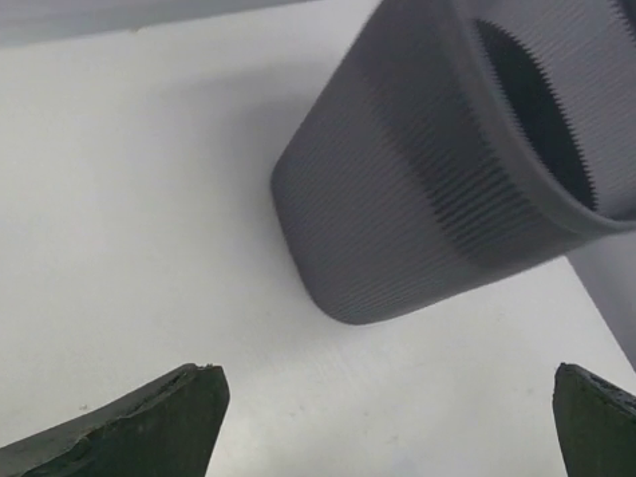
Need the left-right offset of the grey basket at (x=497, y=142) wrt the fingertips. right by 6.3 centimeters
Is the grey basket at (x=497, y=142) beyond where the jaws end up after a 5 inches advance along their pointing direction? yes
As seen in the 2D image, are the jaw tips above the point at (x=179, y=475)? yes
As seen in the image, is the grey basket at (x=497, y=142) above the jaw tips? yes
